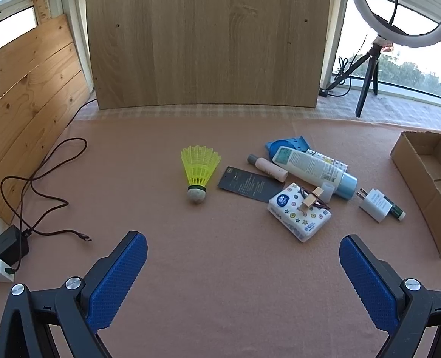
In this picture, how far from the camera is the dark card located at (249, 184)? I need it in mm.
Answer:
368 millimeters.
For point (166, 199) and point (225, 32), whose distance to the camera is larger?
Answer:
Point (225, 32).
Is point (378, 117) out past 400 millimeters from the camera? True or false?
Answer:
True.
How far does point (202, 109) lie from the point of view of this shot? I need it in mm.
Answer:
512 millimeters.
Between point (378, 117) and the dark card located at (249, 184), what's the distance? I need it in mm.
Answer:
427 millimeters.
Please tell me the depth of point (100, 191) as seen from the camera. I need it in mm.
Answer:
367 millimeters.
Guess how far point (389, 1) is from the lens. I need it in mm.
Answer:
358 millimeters.
